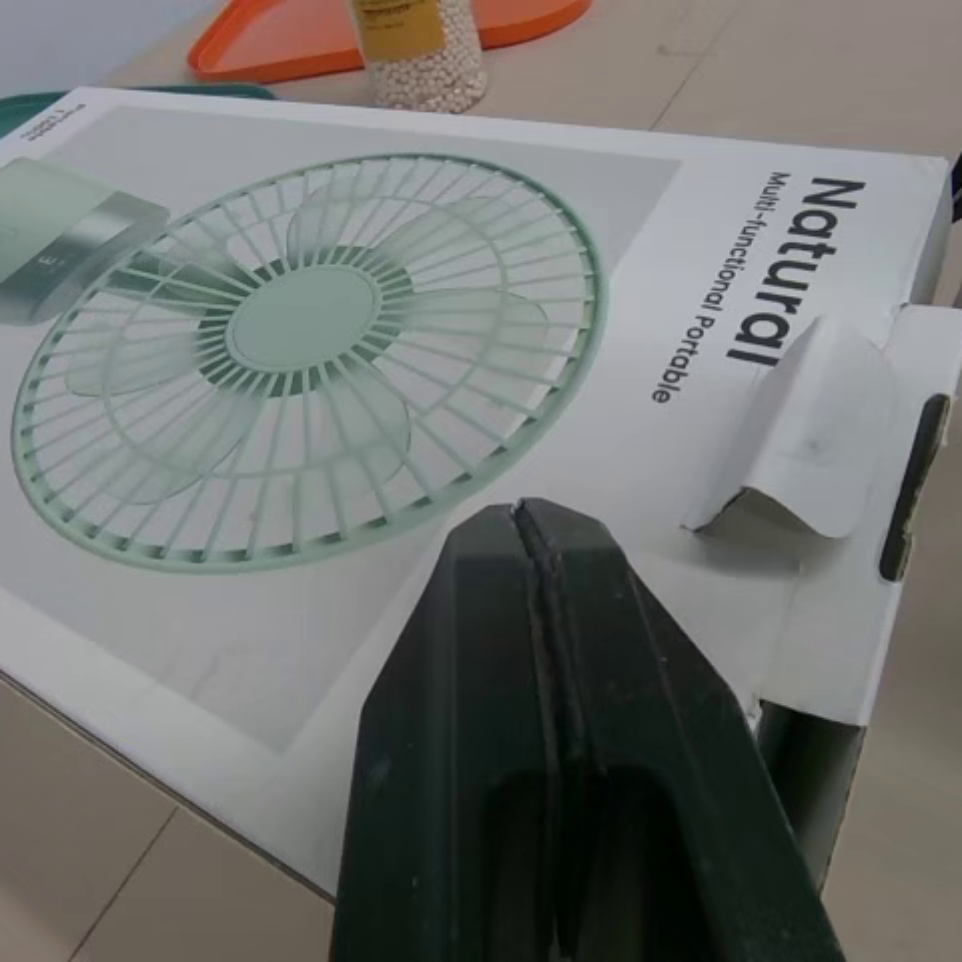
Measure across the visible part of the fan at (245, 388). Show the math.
Physical size: about 10.6 cm
Edge pixels: (20, 476), (596, 252)
Apparent size = sqrt((596 - 20)^2 + (476 - 252)^2) = 618 px
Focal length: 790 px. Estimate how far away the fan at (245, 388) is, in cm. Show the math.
Depth = focal length * physical size / apparent size = 790 * 10.6 / 618 = 13.6 cm
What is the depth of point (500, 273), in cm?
14.2
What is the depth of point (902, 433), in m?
0.11
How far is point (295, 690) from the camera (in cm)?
9.6
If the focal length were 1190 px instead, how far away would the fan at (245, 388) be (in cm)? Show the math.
Depth = focal length * physical size / apparent size = 1190 * 10.6 / 618 = 20.4 cm
